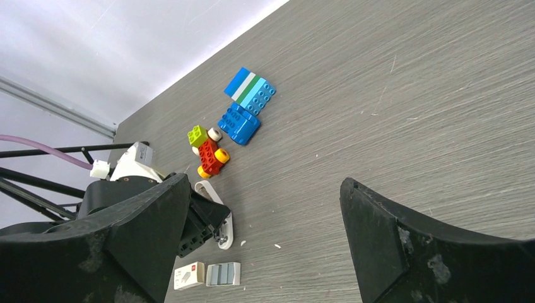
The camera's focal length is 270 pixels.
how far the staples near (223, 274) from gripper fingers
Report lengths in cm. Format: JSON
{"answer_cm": 29.8}
